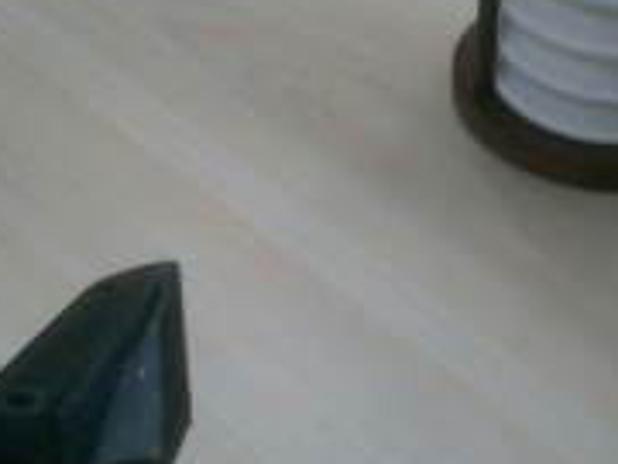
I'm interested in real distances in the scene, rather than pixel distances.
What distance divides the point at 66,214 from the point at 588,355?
0.17m

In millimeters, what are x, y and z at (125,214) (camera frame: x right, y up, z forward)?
(-60, 5, 253)

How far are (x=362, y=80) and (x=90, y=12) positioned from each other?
13.5 centimetres

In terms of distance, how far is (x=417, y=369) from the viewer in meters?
0.20

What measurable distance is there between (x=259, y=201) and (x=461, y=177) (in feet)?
0.22

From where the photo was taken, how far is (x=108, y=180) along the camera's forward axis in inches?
10.46

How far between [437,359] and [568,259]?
53 mm

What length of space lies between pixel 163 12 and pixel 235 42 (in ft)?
0.14

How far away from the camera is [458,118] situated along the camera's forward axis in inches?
10.49

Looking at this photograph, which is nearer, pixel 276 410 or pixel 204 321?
pixel 276 410

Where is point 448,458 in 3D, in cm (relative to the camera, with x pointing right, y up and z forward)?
(3.4, -5.6, 18.0)

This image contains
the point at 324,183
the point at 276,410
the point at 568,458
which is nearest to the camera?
the point at 568,458

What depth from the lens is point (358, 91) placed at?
0.932ft

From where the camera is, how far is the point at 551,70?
0.731ft

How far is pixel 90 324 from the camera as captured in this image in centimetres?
8.1

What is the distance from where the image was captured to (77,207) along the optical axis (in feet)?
0.85

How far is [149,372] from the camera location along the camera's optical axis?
0.09 m

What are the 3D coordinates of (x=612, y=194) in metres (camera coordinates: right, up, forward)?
(0.098, 0.012, 0.232)

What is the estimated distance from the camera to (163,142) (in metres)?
0.28

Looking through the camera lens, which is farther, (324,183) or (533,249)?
(324,183)

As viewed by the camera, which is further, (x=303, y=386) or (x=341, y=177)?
(x=341, y=177)

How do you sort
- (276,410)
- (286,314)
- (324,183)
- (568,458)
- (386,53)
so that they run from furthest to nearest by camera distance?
1. (386,53)
2. (324,183)
3. (286,314)
4. (276,410)
5. (568,458)

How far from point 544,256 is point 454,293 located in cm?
3.1
